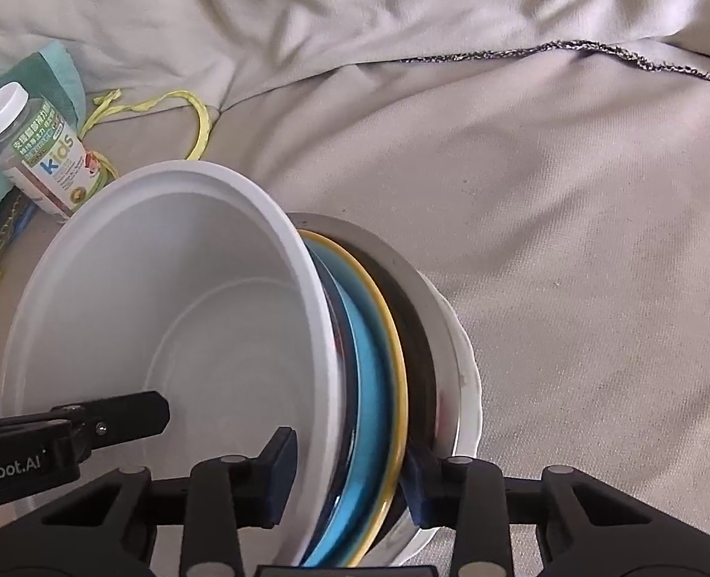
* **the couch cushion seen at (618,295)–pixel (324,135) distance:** 24 cm
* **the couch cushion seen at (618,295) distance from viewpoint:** 22 cm
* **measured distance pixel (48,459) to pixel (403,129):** 30 cm
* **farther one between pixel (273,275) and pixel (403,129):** Pixel (403,129)
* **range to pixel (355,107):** 35 cm
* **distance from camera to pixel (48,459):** 11 cm
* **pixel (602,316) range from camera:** 22 cm
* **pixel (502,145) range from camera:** 29 cm
